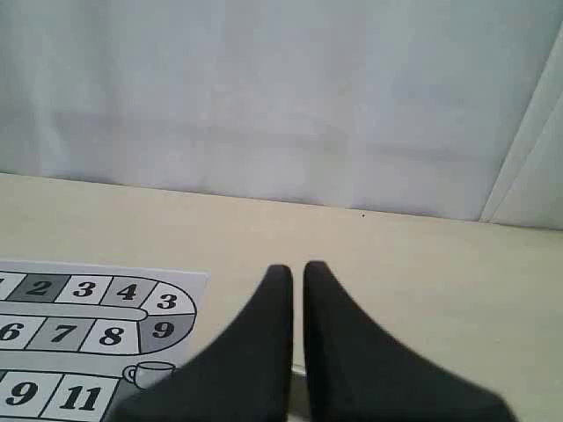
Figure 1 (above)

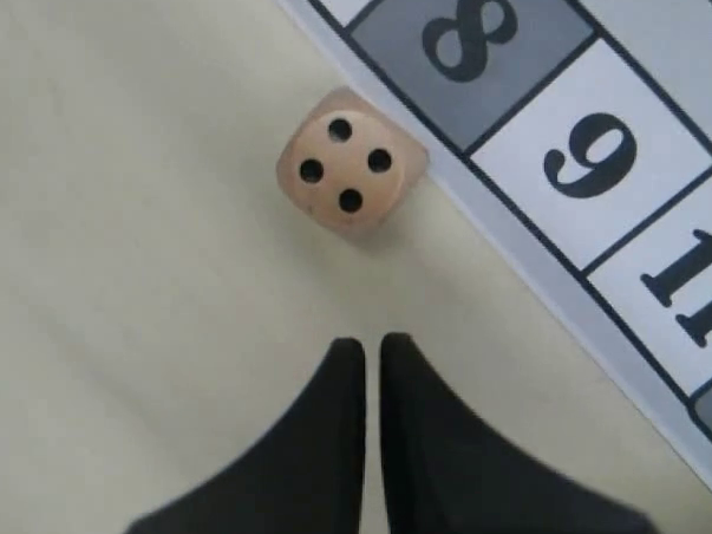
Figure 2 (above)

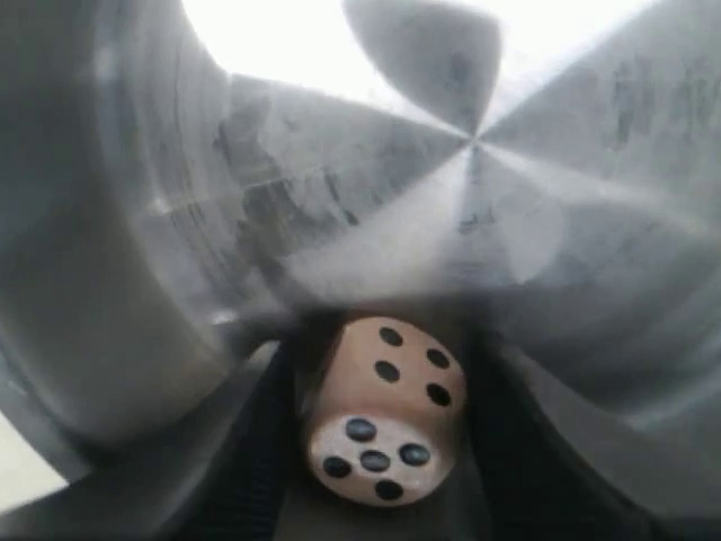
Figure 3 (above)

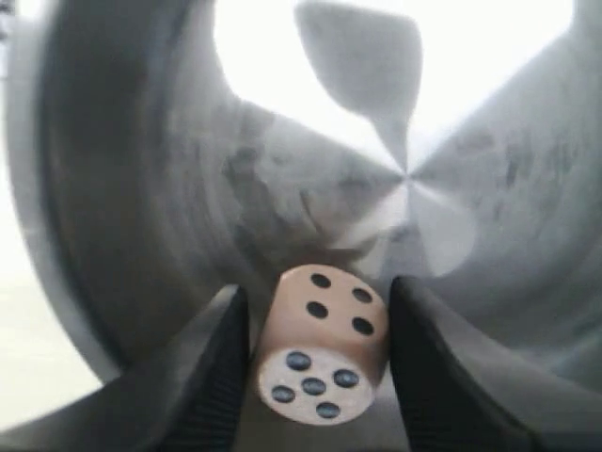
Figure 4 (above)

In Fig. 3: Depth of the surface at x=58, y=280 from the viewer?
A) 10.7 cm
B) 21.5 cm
A
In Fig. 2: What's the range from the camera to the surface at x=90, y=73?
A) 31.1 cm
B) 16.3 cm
B
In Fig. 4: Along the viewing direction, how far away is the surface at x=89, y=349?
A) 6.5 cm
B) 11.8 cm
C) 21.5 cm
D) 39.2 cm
B
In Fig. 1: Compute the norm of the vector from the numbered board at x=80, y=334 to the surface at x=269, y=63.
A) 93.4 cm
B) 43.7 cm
B
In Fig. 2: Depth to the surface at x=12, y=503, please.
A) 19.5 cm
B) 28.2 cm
A
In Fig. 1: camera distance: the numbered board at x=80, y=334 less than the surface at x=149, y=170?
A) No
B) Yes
B
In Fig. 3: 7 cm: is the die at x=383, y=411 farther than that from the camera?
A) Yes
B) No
A
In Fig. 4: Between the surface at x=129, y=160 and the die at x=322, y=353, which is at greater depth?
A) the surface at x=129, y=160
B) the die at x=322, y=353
A
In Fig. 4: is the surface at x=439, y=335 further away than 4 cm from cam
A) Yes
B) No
A
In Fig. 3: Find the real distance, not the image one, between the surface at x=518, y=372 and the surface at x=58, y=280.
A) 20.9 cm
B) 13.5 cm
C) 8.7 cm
C
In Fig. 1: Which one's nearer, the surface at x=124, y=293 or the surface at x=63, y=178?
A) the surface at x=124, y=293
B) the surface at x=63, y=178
A
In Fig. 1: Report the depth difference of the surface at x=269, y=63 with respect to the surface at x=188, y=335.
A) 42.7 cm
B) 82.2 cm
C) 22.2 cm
C
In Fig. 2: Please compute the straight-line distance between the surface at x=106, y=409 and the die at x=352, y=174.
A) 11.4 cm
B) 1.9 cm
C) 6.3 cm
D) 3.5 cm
A
